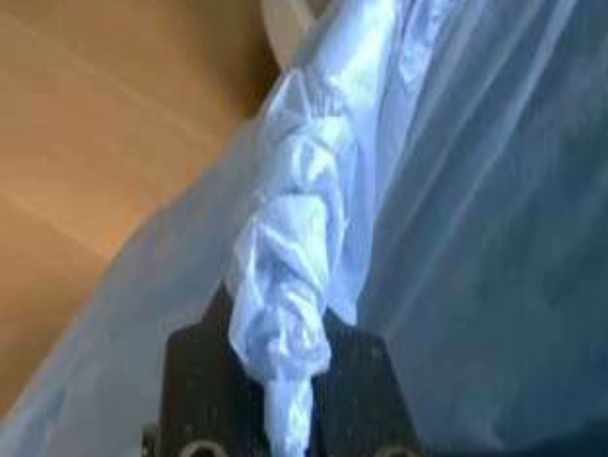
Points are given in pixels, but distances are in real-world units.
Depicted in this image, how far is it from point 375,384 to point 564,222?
12.6cm

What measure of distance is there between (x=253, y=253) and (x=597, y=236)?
15.0 cm

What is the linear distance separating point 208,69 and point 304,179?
57.1cm

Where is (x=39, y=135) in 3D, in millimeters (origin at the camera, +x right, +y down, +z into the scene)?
(-233, -63, 540)

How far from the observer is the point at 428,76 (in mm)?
162

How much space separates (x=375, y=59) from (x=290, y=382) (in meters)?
0.049

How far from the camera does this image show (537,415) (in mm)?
240

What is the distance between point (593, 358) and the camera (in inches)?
8.98

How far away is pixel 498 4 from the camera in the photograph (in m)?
0.160

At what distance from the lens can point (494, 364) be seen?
0.767ft

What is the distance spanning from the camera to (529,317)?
0.225 meters

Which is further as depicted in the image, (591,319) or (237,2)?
(237,2)

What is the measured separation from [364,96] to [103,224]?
440 mm

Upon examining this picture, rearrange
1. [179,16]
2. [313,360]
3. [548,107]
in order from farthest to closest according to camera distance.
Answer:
[179,16]
[548,107]
[313,360]

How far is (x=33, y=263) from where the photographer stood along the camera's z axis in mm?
478

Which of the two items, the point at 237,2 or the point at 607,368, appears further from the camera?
the point at 237,2

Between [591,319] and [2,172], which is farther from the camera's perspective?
[2,172]

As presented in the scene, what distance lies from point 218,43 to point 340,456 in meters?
0.615

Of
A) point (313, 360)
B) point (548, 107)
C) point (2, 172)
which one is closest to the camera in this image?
point (313, 360)

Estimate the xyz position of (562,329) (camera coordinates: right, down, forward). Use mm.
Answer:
(86, 26, 226)

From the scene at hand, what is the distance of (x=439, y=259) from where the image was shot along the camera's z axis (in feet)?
0.687

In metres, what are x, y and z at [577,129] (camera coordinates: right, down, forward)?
(0.076, -0.020, 0.192)

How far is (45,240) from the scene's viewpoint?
49.3cm
